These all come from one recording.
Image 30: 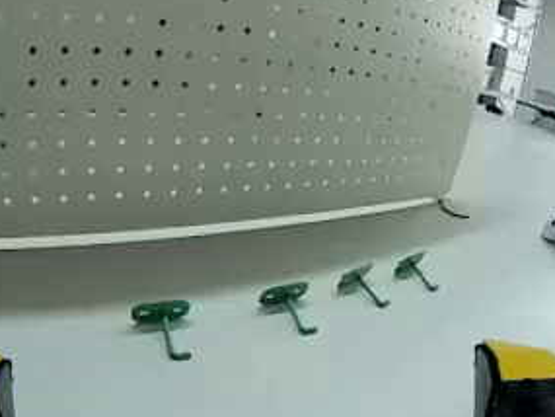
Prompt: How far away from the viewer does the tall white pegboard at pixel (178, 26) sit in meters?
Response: Looks like 0.305 meters.

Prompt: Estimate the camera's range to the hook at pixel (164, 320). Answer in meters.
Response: Estimated at 0.292 meters.

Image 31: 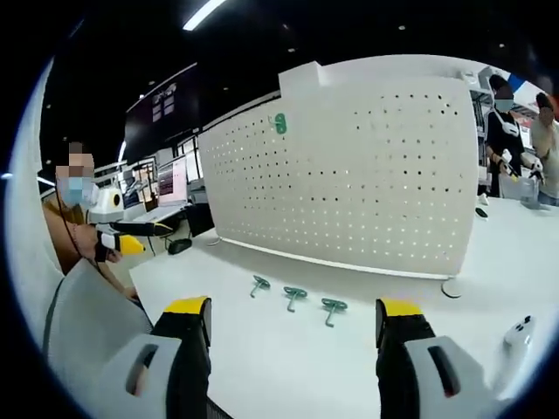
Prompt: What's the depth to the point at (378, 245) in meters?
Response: Depth: 0.323 meters.

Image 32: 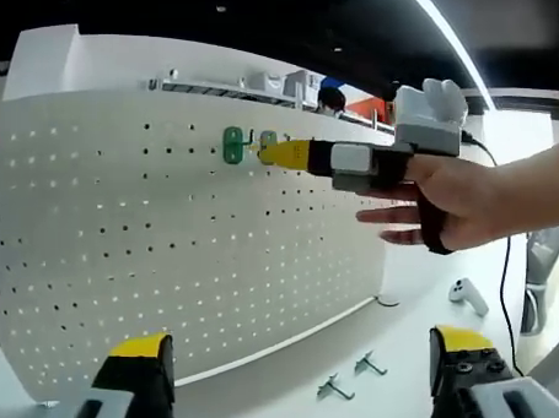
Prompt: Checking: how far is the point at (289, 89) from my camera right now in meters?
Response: It's about 2.749 meters away.

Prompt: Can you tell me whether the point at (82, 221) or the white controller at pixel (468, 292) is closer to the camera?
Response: The point at (82, 221) is the nearer one.

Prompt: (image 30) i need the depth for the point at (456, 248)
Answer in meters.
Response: Close to 0.494 meters.

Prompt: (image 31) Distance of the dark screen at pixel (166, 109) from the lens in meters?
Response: It's about 0.610 meters away.

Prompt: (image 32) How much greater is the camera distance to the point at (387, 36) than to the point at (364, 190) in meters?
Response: The gap is 2.354 meters.

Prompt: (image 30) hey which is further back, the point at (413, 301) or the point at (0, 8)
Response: I think the point at (413, 301).

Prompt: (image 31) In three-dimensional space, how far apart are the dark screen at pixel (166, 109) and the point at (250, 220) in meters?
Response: About 0.693 meters apart.

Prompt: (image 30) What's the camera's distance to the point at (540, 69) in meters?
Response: The camera is 4.162 meters from the point at (540, 69).

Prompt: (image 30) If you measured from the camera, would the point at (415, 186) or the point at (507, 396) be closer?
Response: That's the point at (507, 396).

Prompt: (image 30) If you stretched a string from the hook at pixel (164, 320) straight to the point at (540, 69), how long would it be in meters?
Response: It comes to 5.436 meters.

